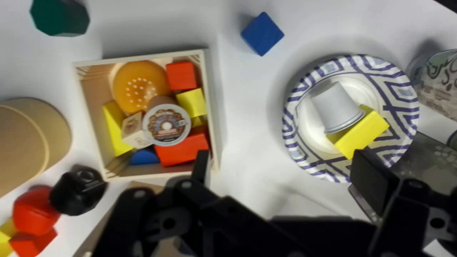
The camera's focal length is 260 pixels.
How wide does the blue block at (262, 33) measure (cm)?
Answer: 3.1 cm
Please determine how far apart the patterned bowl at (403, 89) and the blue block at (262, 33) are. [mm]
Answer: roughly 171 mm
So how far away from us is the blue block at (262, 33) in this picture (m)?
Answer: Estimated at 0.247 m.
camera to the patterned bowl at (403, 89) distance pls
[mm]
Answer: That's 286 mm.
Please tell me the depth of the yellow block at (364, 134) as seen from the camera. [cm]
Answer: Somewhere near 30.2 cm.
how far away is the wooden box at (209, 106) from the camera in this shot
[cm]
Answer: I'd estimate 26.8 cm.
